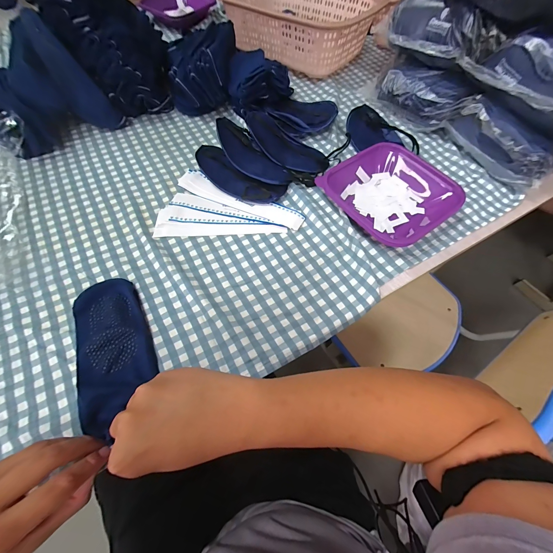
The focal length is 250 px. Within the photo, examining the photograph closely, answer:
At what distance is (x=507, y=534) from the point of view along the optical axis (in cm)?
15.8

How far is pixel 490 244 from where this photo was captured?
1.183 metres

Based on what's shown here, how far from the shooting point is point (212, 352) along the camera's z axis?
320 mm

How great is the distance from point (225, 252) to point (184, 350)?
0.154m

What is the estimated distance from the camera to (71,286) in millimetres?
355

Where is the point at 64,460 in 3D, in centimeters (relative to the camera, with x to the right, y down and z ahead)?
(-18.8, 16.3, 22.2)

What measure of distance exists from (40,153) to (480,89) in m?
0.788

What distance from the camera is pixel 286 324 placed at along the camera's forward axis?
34.1 centimetres

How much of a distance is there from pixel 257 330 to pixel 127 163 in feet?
1.309

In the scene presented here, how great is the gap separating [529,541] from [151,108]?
2.438 feet

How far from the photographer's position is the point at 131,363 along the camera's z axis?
12.03 inches

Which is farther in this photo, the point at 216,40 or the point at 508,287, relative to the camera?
the point at 508,287

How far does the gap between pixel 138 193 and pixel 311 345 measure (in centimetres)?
38.6

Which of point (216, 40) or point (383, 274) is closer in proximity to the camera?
point (383, 274)

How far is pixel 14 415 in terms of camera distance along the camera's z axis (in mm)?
278

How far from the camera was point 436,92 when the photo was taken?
462mm

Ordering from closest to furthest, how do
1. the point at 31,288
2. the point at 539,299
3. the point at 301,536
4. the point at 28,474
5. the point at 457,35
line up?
the point at 28,474 → the point at 301,536 → the point at 31,288 → the point at 457,35 → the point at 539,299

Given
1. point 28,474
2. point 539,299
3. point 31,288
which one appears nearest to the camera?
point 28,474

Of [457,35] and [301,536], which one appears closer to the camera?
[301,536]

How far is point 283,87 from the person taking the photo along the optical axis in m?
0.501

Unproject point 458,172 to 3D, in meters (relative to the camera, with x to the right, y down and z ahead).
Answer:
(0.342, -0.194, 0.468)

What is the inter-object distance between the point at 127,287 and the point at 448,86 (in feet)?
2.125

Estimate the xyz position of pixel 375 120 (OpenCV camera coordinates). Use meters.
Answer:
(0.198, -0.311, 0.500)
